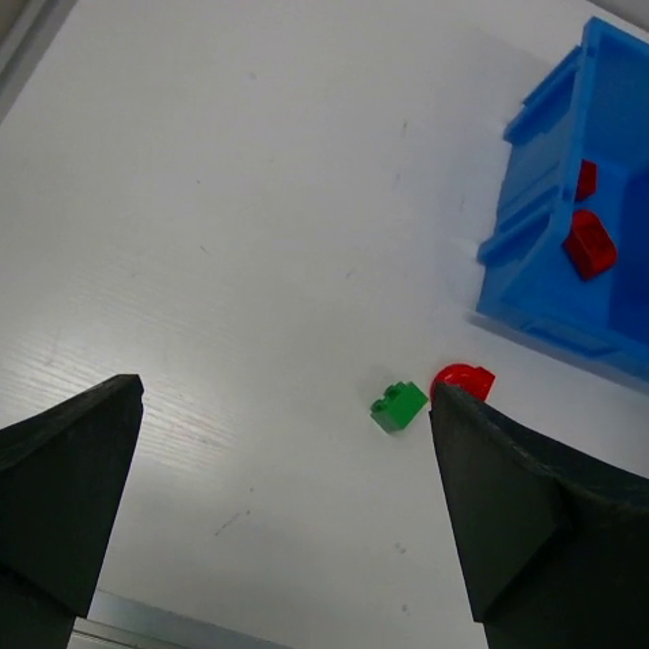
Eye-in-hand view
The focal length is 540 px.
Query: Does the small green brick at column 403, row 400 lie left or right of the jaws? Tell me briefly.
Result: Right, as far as I can tell.
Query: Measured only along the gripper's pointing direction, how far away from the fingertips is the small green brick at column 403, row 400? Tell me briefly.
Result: 0.125 metres in the pointing direction.
